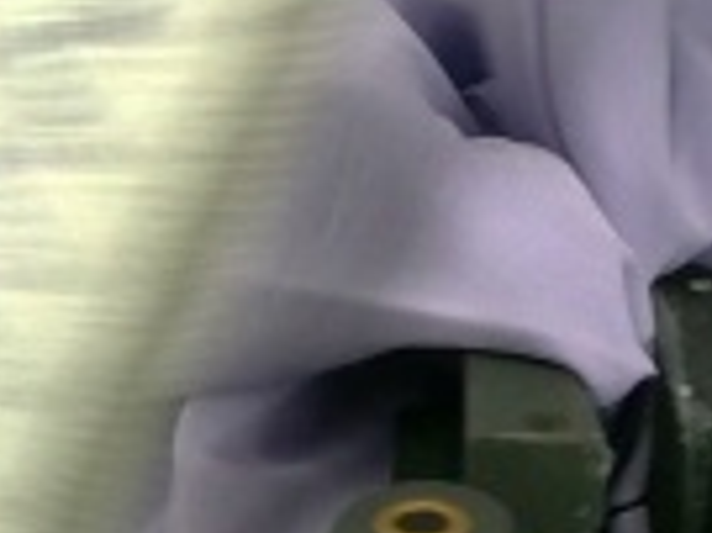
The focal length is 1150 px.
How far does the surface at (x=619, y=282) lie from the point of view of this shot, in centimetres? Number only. 9.4
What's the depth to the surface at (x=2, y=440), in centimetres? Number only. 15.2
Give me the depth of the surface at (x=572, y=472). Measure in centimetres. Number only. 7.7
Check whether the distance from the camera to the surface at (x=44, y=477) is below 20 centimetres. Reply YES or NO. YES
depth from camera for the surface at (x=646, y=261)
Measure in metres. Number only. 0.100
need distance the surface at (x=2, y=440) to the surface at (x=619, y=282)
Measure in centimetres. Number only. 9.1
